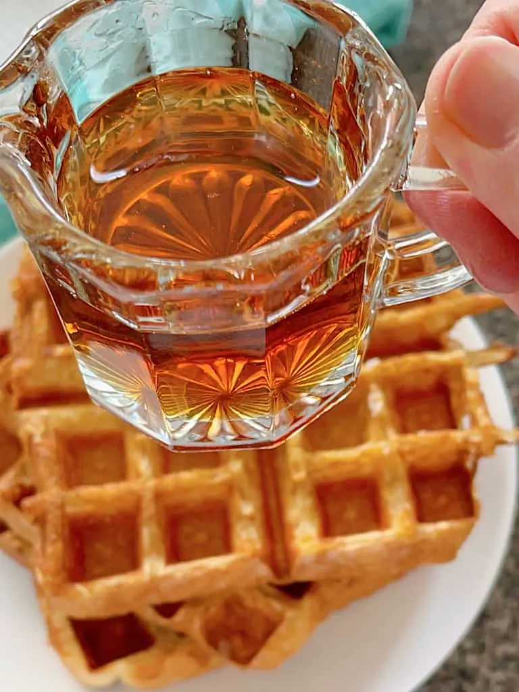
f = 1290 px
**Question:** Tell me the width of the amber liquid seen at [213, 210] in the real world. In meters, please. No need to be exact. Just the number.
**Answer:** 0.06

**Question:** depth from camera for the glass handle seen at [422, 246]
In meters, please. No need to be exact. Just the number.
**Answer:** 0.25

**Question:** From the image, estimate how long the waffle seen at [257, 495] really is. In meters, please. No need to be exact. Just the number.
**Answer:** 0.12

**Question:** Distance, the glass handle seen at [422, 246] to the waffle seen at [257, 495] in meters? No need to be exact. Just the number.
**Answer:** 0.09

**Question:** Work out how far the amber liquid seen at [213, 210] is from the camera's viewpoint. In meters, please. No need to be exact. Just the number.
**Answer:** 0.25

